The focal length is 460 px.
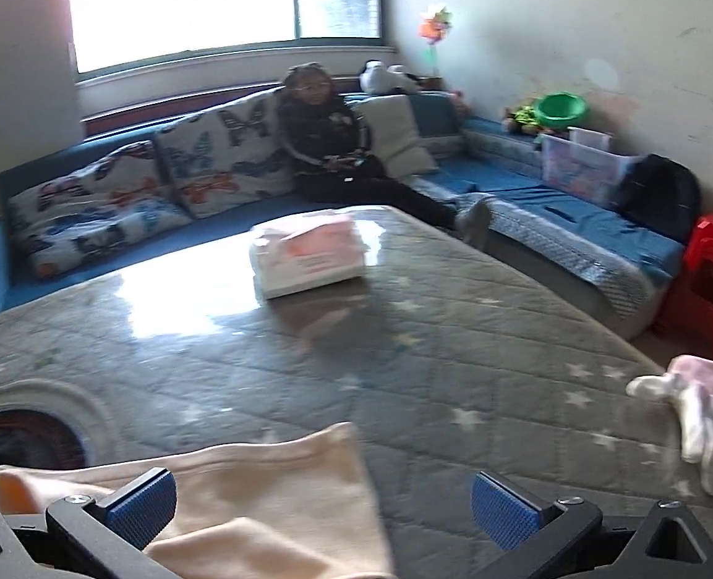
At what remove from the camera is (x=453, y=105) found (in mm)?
2455

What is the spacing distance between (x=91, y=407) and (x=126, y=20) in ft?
8.674

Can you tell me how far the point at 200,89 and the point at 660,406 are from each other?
8.770 feet

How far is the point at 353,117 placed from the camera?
1.880 meters

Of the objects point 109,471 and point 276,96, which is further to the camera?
point 276,96

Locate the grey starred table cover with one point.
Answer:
(384,348)

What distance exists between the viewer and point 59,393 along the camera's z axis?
13.59 inches

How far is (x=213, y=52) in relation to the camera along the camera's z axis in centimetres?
243.6

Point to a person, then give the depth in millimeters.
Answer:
(328, 138), 1836 millimeters

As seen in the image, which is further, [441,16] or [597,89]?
[441,16]

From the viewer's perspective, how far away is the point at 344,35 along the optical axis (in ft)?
9.378

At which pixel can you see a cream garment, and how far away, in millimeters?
(273, 521), 242 millimeters

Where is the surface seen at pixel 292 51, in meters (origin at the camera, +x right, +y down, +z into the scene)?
(-0.367, -1.514, 2.606)

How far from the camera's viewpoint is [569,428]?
31.2cm

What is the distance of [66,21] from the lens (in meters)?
1.408

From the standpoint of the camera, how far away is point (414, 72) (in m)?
2.863

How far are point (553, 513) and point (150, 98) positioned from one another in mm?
2706

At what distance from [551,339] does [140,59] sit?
269.1cm

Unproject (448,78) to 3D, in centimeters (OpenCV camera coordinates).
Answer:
(58.1, -134.2, 264.4)

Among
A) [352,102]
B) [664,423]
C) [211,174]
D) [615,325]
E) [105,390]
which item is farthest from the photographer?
[352,102]
